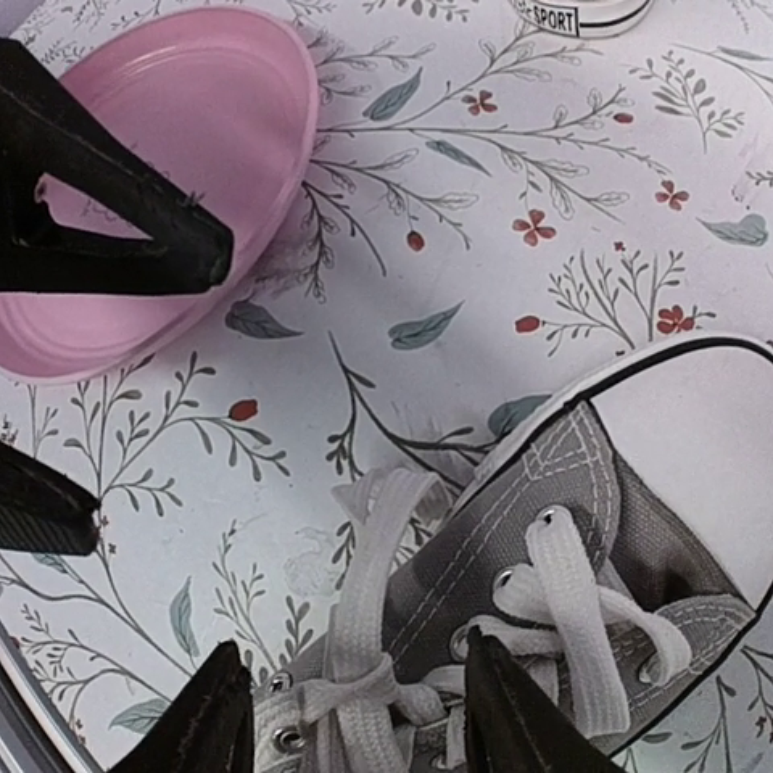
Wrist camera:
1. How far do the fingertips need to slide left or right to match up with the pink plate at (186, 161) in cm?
left 7.3 centimetres
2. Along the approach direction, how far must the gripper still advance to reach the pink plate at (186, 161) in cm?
roughly 18.1 centimetres
